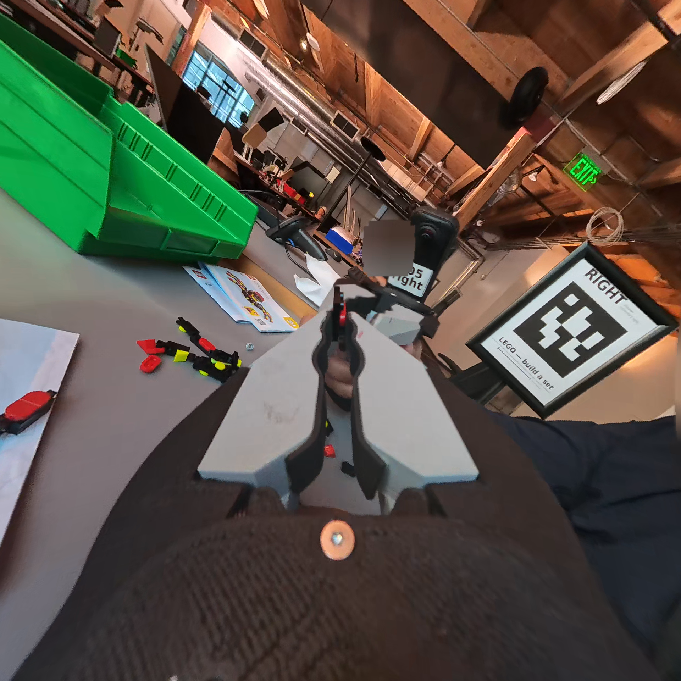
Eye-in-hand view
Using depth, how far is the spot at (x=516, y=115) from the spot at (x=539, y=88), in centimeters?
Around 27.0 cm.
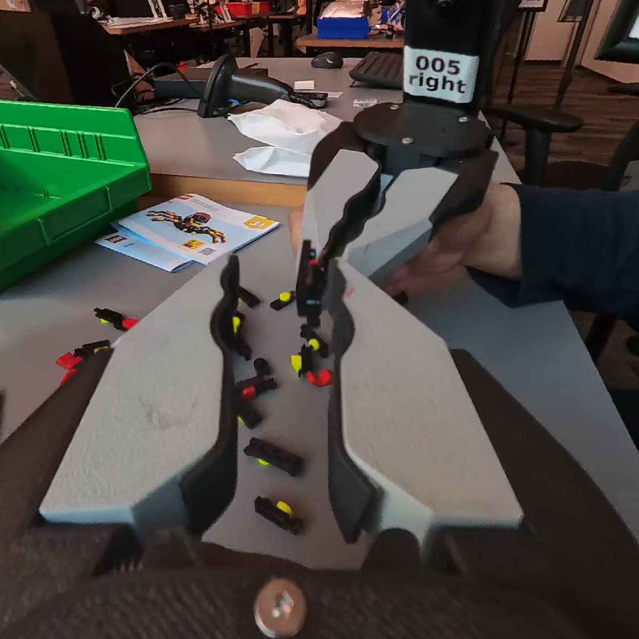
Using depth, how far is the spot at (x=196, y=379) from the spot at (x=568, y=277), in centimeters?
Around 32.7 cm.
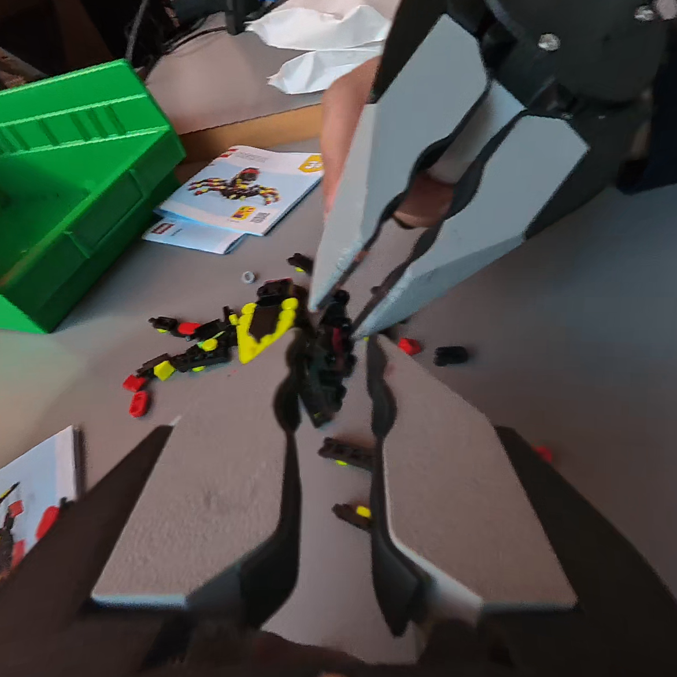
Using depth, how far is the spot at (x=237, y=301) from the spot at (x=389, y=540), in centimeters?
Around 25.1 cm.
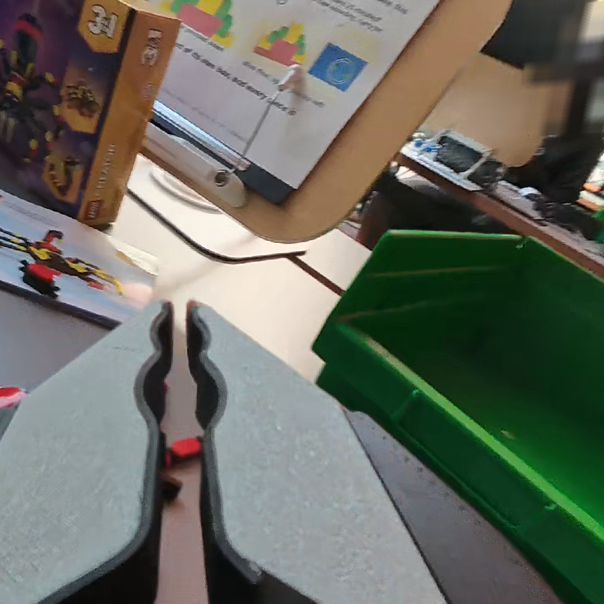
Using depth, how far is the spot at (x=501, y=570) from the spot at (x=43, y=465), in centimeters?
Around 6.3 cm.
